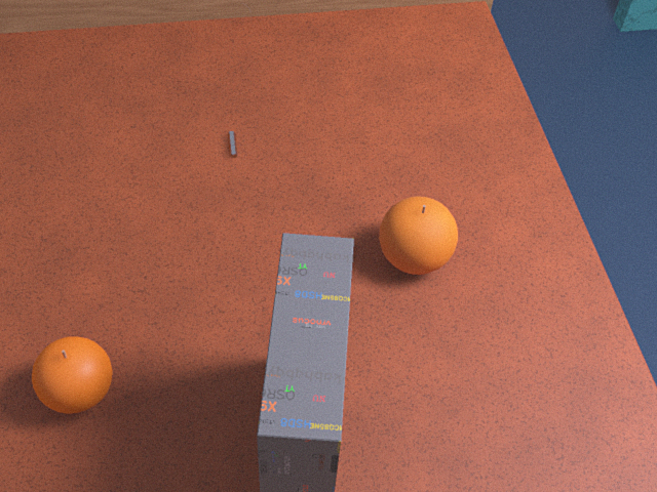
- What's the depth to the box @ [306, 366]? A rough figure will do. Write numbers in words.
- Sixty-two centimetres.
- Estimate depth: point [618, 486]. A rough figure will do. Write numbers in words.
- Seventy-nine centimetres.
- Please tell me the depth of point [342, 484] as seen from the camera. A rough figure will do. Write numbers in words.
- Seventy-eight centimetres.
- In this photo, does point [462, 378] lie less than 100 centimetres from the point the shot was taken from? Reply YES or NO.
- YES.
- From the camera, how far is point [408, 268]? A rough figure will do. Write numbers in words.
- Eighty-eight centimetres.
